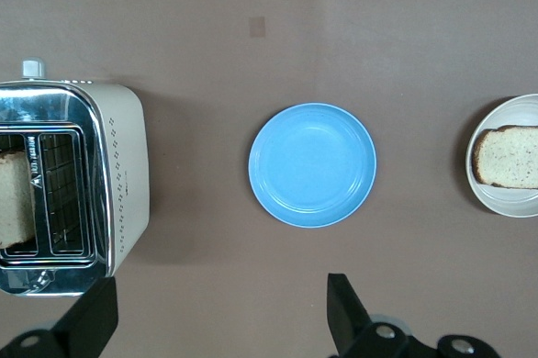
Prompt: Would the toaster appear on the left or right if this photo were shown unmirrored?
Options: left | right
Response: left

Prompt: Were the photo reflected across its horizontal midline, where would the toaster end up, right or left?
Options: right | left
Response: left

